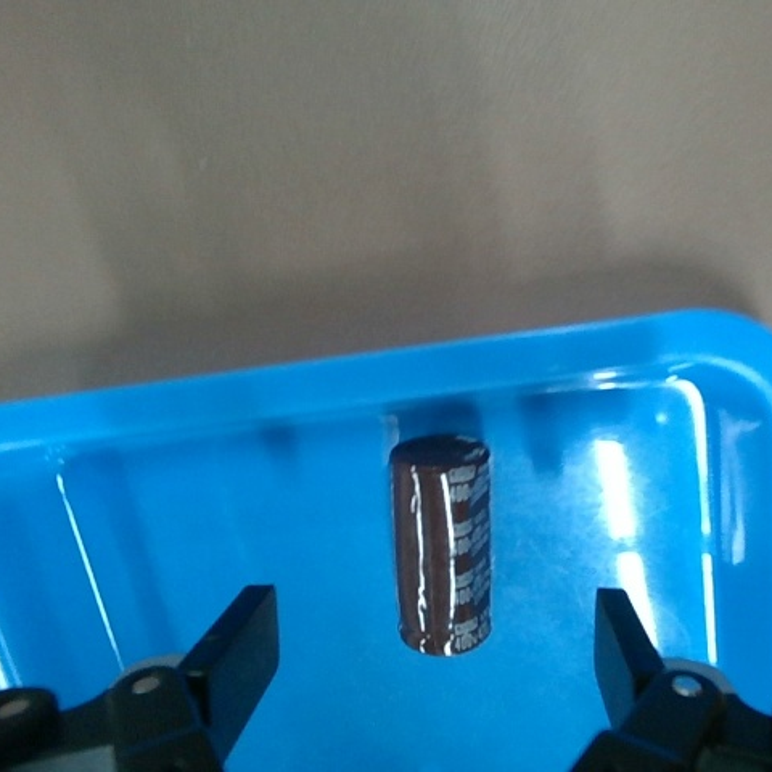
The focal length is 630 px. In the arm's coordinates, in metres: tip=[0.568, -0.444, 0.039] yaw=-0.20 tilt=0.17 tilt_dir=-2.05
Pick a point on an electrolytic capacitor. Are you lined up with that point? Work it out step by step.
Electrolytic capacitor: pixel (441, 546)
Where the gripper would land: (441, 592)
Error right in the image ≈ 0.000 m
Error up in the image ≈ 0.015 m
Image right, in the arm's axes = (cos(yaw), sin(yaw)) = (cos(-0.20), sin(-0.20)) = (0.980, -0.199)
Image up, in the arm's axes = (-sin(yaw), cos(yaw)) = (0.199, 0.980)
Move = error right × image right + error up × image up = 0.000 × (0.980, -0.199) + 0.015 × (0.199, 0.980) = (0.003, 0.015) m
Target = tip + move = (0.568, -0.444) + (0.003, 0.015) = (0.571, -0.429) m
Length of the move = √(0.003² + 0.015²) = 0.015 m
Lined up (within 0.02 m)? 0.015 < 0.02, so yes
